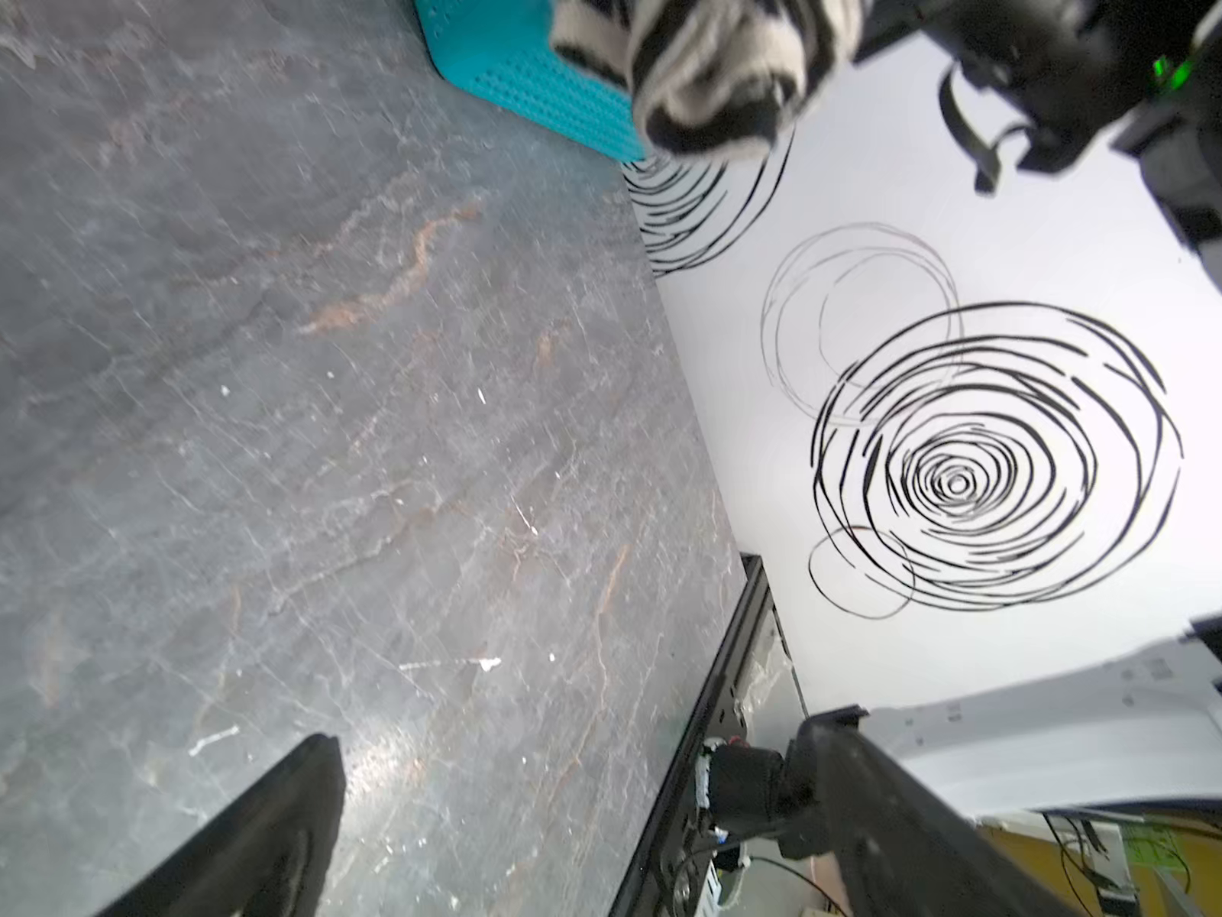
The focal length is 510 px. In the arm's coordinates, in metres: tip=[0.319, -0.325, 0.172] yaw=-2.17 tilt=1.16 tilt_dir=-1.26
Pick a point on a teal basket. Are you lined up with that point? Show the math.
Teal basket: at (495, 59)
Spot straight below the gripper: (214, 706)
Gap right in the picture ≈ 0.062 m
Gap up in the picture ≈ 0.340 m
Picture right, in the arm's axes = (cos(yaw), sin(yaw)) = (cos(-2.17), sin(-2.17)) = (-0.564, -0.826)
Picture up, in the arm's axes = (-sin(yaw), cos(yaw)) = (0.826, -0.564)
Move = gap right × picture right + gap up × picture up = 0.062 × (-0.564, -0.826) + 0.340 × (0.826, -0.564) = (0.246, -0.243) m
Goal = tip + move = (0.319, -0.325) + (0.246, -0.243) = (0.565, -0.568) m
Length of the move = √(0.246² + (-0.243)²) = 0.346 m
Lined up (within 0.02 m)? 0.346 ≥ 0.02, so no
